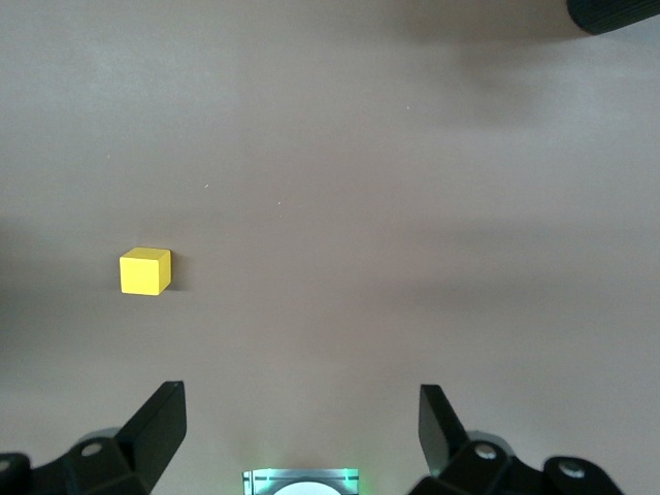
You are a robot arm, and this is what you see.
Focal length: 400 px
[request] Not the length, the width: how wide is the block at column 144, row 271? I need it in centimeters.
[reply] About 6.3 centimeters across.
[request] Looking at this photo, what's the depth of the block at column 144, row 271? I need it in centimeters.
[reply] Somewhere near 51.1 centimeters.
